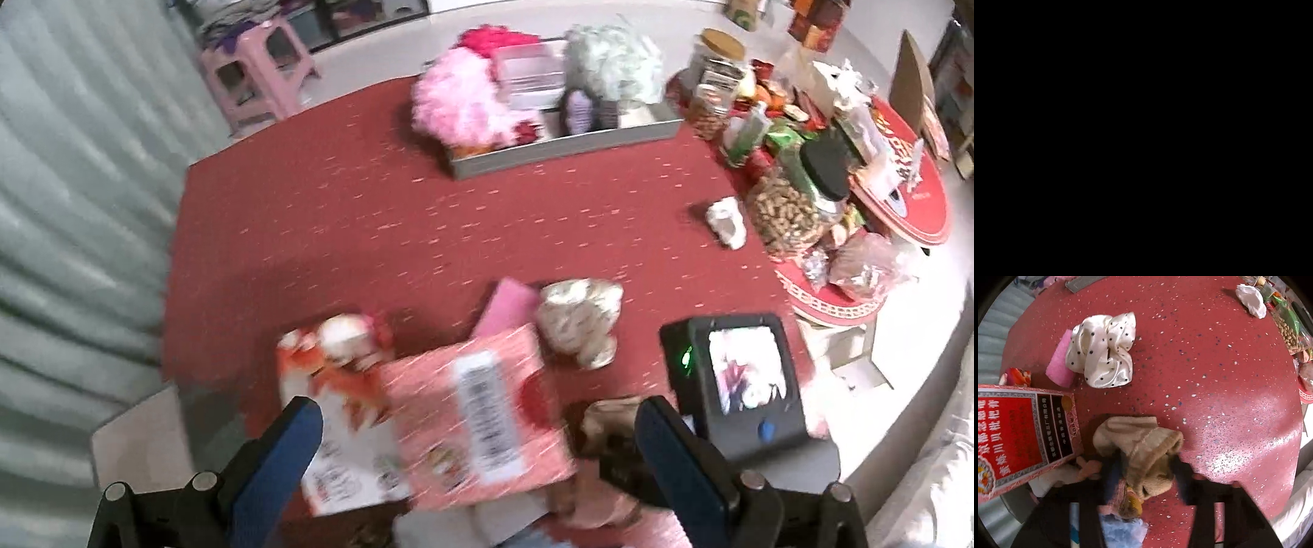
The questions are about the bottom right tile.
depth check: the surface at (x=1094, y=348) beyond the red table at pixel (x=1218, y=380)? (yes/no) no
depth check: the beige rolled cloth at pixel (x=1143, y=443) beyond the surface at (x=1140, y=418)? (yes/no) no
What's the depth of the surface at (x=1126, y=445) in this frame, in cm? 10.2 centimeters
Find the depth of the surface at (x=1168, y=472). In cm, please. 10.4 centimeters
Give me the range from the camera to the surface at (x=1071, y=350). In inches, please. 3.6 inches
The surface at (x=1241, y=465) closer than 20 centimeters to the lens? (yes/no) yes
